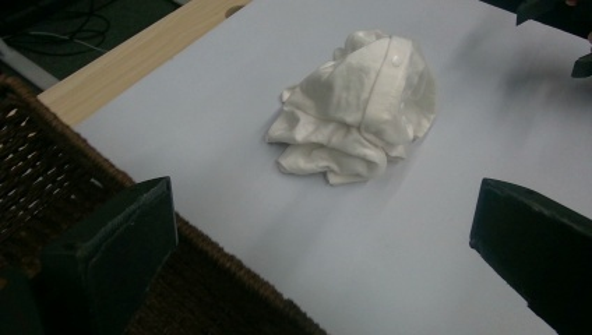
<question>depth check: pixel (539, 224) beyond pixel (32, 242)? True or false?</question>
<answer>false</answer>
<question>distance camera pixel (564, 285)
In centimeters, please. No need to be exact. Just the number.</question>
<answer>6</answer>
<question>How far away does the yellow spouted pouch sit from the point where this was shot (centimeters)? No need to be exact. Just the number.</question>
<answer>no yellow spouted pouch in view</answer>
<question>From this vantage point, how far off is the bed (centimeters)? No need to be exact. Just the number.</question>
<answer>can't see any bed</answer>
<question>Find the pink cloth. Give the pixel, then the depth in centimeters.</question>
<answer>not in this picture</answer>
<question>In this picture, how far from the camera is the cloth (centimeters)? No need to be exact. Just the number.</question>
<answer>25</answer>
